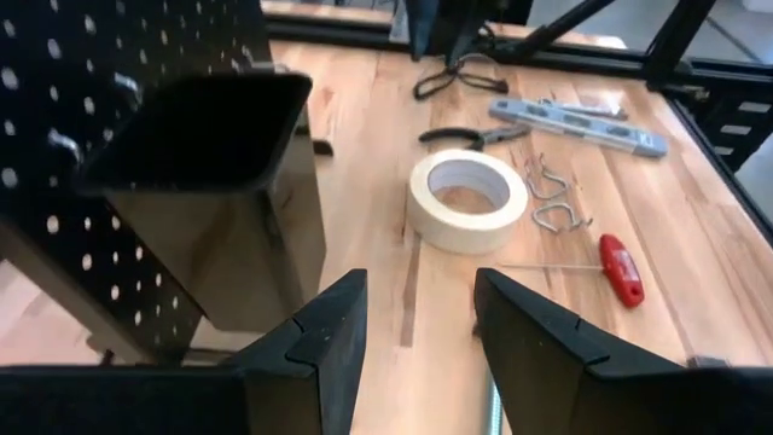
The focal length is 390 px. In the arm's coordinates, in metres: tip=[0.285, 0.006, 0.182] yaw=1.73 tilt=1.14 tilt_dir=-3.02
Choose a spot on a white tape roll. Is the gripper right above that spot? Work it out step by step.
White tape roll: pixel (463, 233)
Where the gripper would land: below the picture
Error right in the picture ≈ 0.066 m
Error up in the picture ≈ 0.175 m
Picture right, in the arm's axes = (cos(yaw), sin(yaw)) = (cos(1.73), sin(1.73)) = (-0.159, 0.987)
Picture up, in the arm's axes = (-sin(yaw), cos(yaw)) = (-0.987, -0.159)
Move = error right × picture right + error up × picture up = 0.066 × (-0.159, 0.987) + 0.175 × (-0.987, -0.159) = (-0.183, 0.037) m
Target = tip + move = (0.285, 0.006) + (-0.183, 0.037) = (0.102, 0.043) m
Distance to move = √((-0.183)² + 0.037²) = 0.187 m
Lined up (within 0.02 m)? 0.187 ≥ 0.02, so no
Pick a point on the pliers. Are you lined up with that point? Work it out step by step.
Pliers: pixel (489, 137)
Where the gripper would land: below the picture
Error right in the picture ≈ 0.130 m
Error up in the picture ≈ 0.366 m
Picture right, in the arm's axes = (cos(yaw), sin(yaw)) = (cos(1.73), sin(1.73)) = (-0.159, 0.987)
Picture up, in the arm's axes = (-sin(yaw), cos(yaw)) = (-0.987, -0.159)
Move = error right × picture right + error up × picture up = 0.130 × (-0.159, 0.987) + 0.366 × (-0.987, -0.159) = (-0.382, 0.070) m
Target = tip + move = (0.285, 0.006) + (-0.382, 0.070) = (-0.097, 0.076) m
Distance to move = √((-0.382)² + 0.070²) = 0.388 m
Lined up (within 0.02 m)? 0.388 ≥ 0.02, so no
